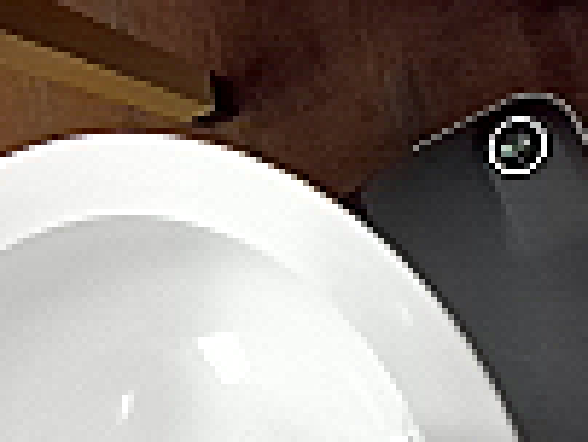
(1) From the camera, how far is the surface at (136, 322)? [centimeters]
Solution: approx. 17.4 cm
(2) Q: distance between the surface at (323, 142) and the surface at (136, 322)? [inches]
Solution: approx. 29.7 in
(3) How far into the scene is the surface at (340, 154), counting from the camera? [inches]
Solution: approx. 34.7 in
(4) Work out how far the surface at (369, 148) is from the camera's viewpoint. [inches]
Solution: approx. 33.5 in
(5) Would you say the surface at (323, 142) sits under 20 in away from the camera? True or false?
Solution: false
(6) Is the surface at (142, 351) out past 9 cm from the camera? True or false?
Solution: true
